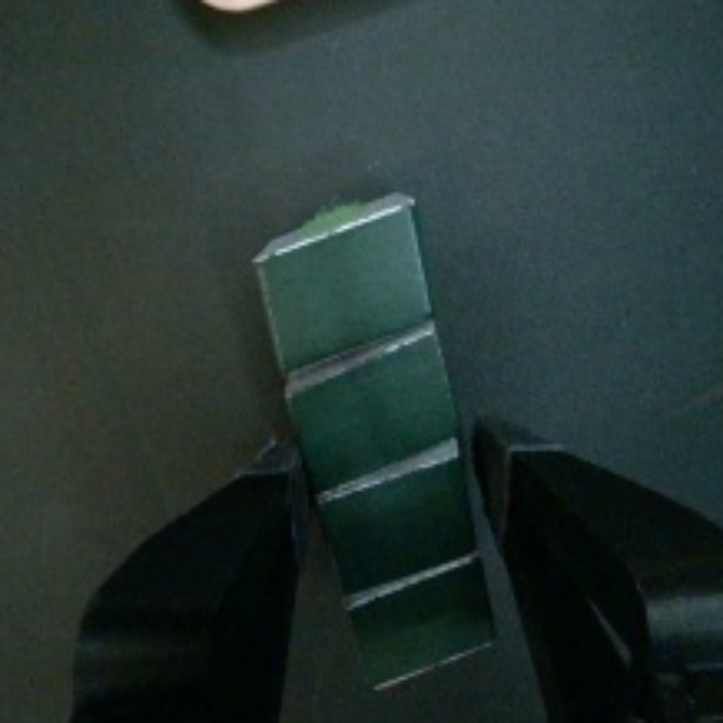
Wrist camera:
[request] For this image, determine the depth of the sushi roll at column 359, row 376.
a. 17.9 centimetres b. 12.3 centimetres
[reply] b
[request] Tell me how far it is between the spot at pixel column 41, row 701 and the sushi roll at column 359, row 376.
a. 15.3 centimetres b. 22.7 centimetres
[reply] a
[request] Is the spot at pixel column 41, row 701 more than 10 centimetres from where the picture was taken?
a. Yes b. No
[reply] a
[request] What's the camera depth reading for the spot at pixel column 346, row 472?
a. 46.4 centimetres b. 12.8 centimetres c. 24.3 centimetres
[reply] b
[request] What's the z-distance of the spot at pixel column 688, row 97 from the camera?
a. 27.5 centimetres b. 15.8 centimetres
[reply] b
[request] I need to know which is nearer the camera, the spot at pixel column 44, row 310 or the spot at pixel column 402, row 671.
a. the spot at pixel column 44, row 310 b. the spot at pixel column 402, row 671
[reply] b
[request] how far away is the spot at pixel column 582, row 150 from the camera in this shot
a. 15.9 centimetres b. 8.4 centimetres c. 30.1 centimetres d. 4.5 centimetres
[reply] a
